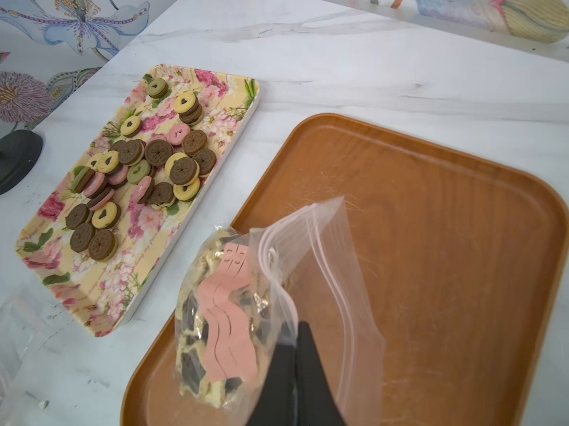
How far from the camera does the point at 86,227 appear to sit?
0.922 ft

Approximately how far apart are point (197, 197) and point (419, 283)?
0.212 meters

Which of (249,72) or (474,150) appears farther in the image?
(249,72)

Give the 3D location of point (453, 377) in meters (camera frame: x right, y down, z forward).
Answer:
(0.105, 0.096, 0.147)

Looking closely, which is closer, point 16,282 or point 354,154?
point 354,154

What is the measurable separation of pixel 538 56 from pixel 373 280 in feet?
0.828

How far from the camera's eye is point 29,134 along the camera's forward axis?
1.335 feet

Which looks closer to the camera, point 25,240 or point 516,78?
point 516,78

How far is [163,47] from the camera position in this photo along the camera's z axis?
0.417 metres

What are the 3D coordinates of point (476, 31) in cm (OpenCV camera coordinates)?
(22.0, -19.4, 25.6)

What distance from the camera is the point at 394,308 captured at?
0.169 m

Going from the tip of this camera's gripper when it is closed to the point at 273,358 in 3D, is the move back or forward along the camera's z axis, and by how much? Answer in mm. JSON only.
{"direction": "back", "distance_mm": 20}

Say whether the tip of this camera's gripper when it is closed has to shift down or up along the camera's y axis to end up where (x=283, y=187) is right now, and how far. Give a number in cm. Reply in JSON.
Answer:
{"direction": "up", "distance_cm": 7.1}

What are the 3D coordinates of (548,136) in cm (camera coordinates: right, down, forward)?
(21.4, -5.7, 18.1)

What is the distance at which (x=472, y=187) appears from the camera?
182 mm

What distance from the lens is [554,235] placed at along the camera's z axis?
0.506 ft

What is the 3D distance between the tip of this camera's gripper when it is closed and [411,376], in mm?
109

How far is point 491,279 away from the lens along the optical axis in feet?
0.519

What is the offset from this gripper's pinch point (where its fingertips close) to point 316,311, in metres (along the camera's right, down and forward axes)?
(0.020, 0.023, 0.088)

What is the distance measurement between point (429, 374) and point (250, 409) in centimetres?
11.2

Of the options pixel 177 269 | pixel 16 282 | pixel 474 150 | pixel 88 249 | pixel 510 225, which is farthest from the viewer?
pixel 16 282

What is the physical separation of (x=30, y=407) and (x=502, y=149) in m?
0.465

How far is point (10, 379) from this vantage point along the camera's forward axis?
0.828ft

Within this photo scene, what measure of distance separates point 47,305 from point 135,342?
0.132 metres

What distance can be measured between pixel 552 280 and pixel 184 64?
1.567ft

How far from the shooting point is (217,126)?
294 millimetres

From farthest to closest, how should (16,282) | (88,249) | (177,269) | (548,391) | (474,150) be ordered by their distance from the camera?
1. (16,282)
2. (88,249)
3. (177,269)
4. (474,150)
5. (548,391)
